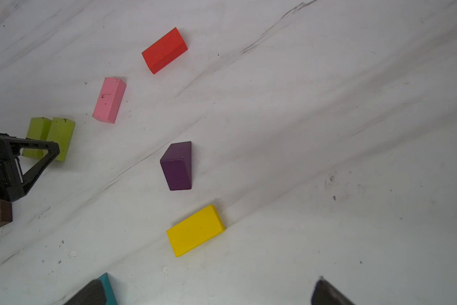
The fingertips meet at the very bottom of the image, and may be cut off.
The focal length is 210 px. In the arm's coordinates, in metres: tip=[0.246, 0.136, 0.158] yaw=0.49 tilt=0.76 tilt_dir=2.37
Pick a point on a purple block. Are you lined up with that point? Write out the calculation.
Purple block: pixel (175, 160)
Where the gripper would land, going straight down: (243, 253)
Offset right in the image ~ -0.069 m
Offset up in the image ~ 0.094 m
Image right, in the arm's axes = (cos(yaw), sin(yaw)) = (cos(0.49), sin(0.49)) = (0.882, 0.471)
Image up, in the arm's axes = (-sin(yaw), cos(yaw)) = (-0.471, 0.882)
Move = offset right * image right + offset up * image up = -0.069 * (0.882, 0.471) + 0.094 * (-0.471, 0.882) = (-0.105, 0.050) m
Goal = tip + move = (0.246, 0.136) + (-0.105, 0.050) = (0.141, 0.186) m
Distance to move = sqrt((-0.105)**2 + 0.050**2) = 0.116 m
Lined up (within 0.02 m)? 0.116 >= 0.02, so no
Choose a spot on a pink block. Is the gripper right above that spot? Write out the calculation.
Pink block: pixel (113, 87)
Where the gripper would land, going straight down: (243, 253)
Offset right in the image ~ -0.173 m
Offset up in the image ~ 0.210 m
Image right, in the arm's axes = (cos(yaw), sin(yaw)) = (cos(0.49), sin(0.49)) = (0.882, 0.471)
Image up, in the arm's axes = (-sin(yaw), cos(yaw)) = (-0.471, 0.882)
Move = offset right * image right + offset up * image up = -0.173 * (0.882, 0.471) + 0.210 * (-0.471, 0.882) = (-0.251, 0.104) m
Goal = tip + move = (0.246, 0.136) + (-0.251, 0.104) = (-0.005, 0.240) m
Distance to move = sqrt((-0.251)**2 + 0.104**2) = 0.272 m
Lined up (within 0.02 m)? 0.272 >= 0.02, so no
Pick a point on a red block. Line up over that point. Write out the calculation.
Red block: pixel (168, 47)
Where the gripper would land, going straight down: (243, 253)
Offset right in the image ~ -0.088 m
Offset up in the image ~ 0.252 m
Image right, in the arm's axes = (cos(yaw), sin(yaw)) = (cos(0.49), sin(0.49)) = (0.882, 0.471)
Image up, in the arm's axes = (-sin(yaw), cos(yaw)) = (-0.471, 0.882)
Move = offset right * image right + offset up * image up = -0.088 * (0.882, 0.471) + 0.252 * (-0.471, 0.882) = (-0.196, 0.181) m
Goal = tip + move = (0.246, 0.136) + (-0.196, 0.181) = (0.050, 0.317) m
Distance to move = sqrt((-0.196)**2 + 0.181**2) = 0.267 m
Lined up before moving (within 0.02 m)? 0.267 >= 0.02, so no
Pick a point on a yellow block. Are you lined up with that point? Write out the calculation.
Yellow block: pixel (198, 228)
Where the gripper would land, going straight down: (243, 253)
Offset right in the image ~ -0.046 m
Offset up in the image ~ 0.024 m
Image right, in the arm's axes = (cos(yaw), sin(yaw)) = (cos(0.49), sin(0.49)) = (0.882, 0.471)
Image up, in the arm's axes = (-sin(yaw), cos(yaw)) = (-0.471, 0.882)
Move = offset right * image right + offset up * image up = -0.046 * (0.882, 0.471) + 0.024 * (-0.471, 0.882) = (-0.052, 0.000) m
Goal = tip + move = (0.246, 0.136) + (-0.052, 0.000) = (0.194, 0.136) m
Distance to move = sqrt((-0.052)**2 + 0.000**2) = 0.052 m
Lined up (within 0.02 m)? 0.052 >= 0.02, so no
